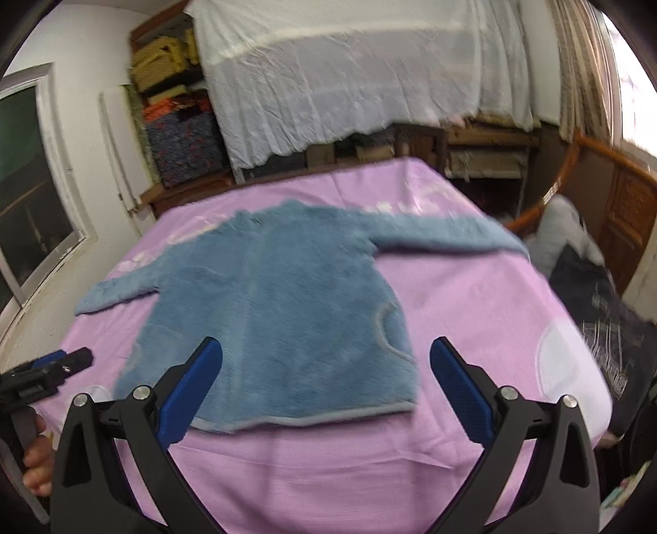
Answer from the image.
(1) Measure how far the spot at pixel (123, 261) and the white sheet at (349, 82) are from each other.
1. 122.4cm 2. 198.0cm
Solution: 1
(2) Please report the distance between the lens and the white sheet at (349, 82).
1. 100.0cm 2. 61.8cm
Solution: 1
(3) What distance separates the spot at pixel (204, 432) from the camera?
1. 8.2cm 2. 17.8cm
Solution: 2
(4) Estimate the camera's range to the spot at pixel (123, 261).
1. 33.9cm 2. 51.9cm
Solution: 2
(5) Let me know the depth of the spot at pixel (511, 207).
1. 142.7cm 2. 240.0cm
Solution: 1
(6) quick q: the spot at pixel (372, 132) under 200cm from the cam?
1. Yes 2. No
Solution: 1
